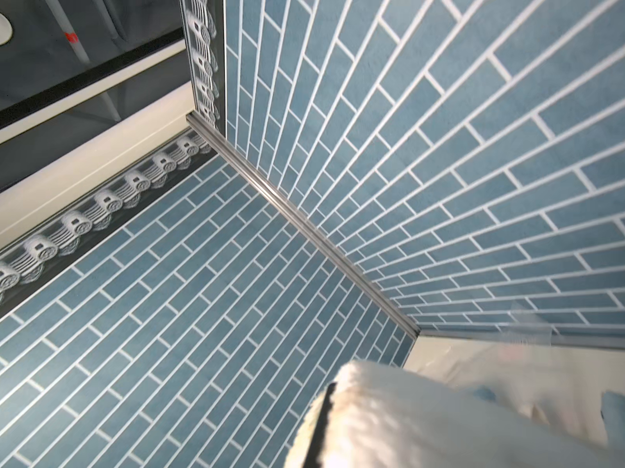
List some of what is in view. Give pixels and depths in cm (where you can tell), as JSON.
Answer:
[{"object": "fluffy cream blanket", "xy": [407, 413]}, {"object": "brick wall", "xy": [488, 162], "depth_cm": 35.3}]

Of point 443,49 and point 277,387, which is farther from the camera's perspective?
point 277,387

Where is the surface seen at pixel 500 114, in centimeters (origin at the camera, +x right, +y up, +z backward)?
(23.3, 13.8, -30.7)

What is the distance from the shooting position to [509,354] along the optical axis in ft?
1.717

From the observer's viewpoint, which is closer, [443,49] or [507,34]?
[507,34]

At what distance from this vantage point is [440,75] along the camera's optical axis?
12.82 inches

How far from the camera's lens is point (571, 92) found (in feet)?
0.826

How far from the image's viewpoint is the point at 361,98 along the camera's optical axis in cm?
42.3

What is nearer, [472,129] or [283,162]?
[472,129]

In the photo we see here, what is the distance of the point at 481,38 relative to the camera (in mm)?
275

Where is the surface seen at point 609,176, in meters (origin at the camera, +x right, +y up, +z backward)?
(0.340, 0.062, -0.269)

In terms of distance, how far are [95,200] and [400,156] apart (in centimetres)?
73.0

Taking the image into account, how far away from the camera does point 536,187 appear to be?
0.332 meters

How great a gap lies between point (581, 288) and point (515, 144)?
26.7cm

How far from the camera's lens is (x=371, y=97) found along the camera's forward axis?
1.344 ft

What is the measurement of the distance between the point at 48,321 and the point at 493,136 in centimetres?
90.5

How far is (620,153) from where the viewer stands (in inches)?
9.90

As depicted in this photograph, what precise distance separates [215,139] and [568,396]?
0.974m
